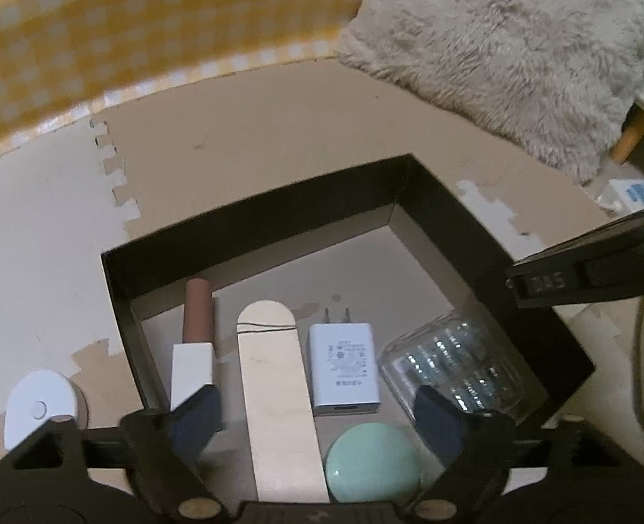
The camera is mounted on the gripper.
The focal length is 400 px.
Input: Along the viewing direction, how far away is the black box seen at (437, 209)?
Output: 0.247m
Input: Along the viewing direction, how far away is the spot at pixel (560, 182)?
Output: 0.390m
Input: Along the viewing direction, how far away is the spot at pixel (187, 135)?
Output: 0.357m
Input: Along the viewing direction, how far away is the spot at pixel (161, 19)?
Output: 0.336m
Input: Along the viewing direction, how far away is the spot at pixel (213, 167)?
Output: 0.330m
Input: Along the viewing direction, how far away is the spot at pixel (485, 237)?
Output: 0.217m
